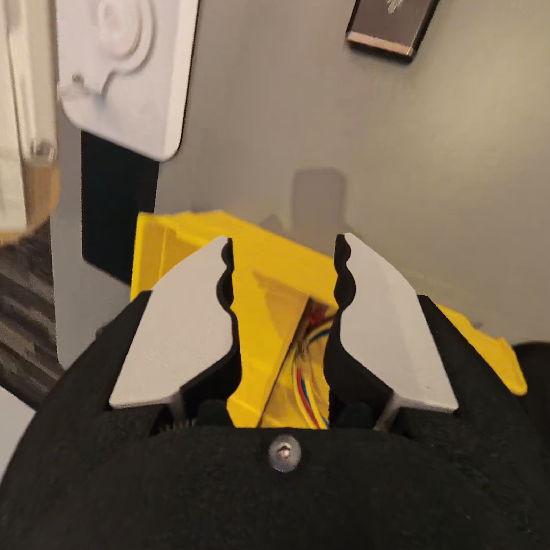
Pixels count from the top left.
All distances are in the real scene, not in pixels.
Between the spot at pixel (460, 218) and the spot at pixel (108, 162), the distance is 0.384 metres.
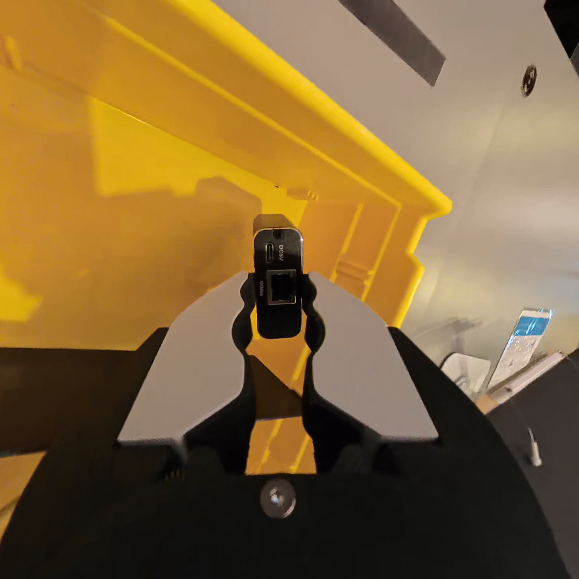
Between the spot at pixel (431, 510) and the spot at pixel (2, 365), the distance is 0.181 metres.
